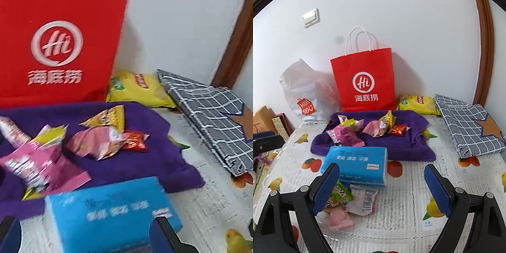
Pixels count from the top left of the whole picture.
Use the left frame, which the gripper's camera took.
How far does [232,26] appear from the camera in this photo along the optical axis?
691 millimetres

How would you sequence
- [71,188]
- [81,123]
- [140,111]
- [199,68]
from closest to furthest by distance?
[71,188]
[81,123]
[140,111]
[199,68]

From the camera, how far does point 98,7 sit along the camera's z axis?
379 millimetres

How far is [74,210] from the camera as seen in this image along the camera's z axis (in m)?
0.260

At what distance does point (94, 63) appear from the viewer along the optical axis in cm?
44.7

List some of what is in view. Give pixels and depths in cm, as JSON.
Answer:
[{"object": "red paper bag", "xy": [56, 38], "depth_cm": 38.8}, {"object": "blue tissue pack", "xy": [110, 220], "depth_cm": 26.3}, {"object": "folded checked cloth", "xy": [223, 123], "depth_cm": 60.2}, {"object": "purple towel", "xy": [130, 159], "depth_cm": 42.9}, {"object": "yellow chip bag", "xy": [138, 89], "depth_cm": 57.1}]

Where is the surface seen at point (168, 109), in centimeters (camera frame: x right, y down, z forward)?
(10.5, -4.2, 60.9)

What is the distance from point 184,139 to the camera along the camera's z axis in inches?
20.63

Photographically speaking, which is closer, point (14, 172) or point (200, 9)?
point (14, 172)

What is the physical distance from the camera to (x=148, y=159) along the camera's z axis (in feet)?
1.436

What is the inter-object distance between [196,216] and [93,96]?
11.66 inches

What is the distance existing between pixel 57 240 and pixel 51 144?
0.435 feet

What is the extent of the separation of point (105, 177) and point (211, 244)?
0.658 feet

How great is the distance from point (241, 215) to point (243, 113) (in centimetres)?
35.8

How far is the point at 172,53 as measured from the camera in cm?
66.6

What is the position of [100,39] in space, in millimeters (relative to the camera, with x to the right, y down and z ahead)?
(-42, -155, 420)

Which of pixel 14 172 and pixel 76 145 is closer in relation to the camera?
pixel 14 172

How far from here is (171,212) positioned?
0.974 feet
